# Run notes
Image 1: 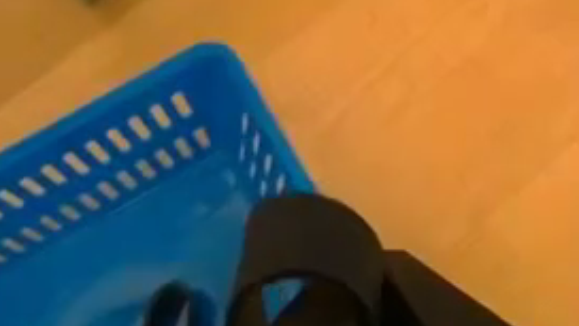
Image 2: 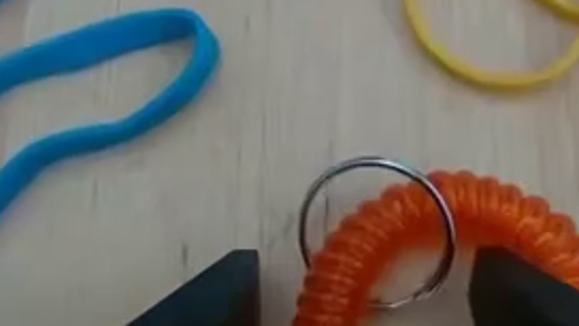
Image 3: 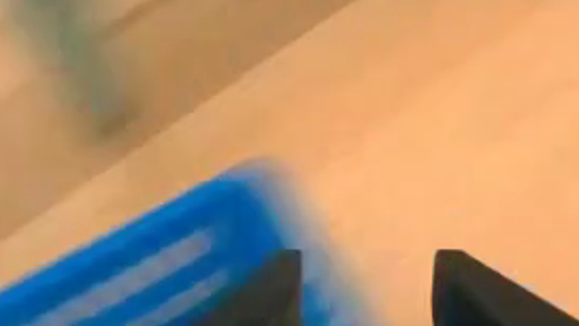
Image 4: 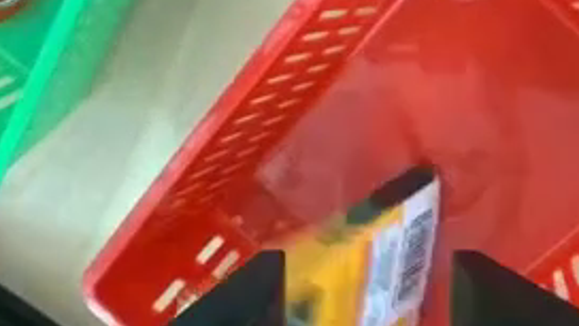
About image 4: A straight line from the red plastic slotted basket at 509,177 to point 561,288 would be 35 mm long.
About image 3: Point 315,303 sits 164 mm from the camera.
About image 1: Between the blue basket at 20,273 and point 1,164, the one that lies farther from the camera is the blue basket at 20,273.
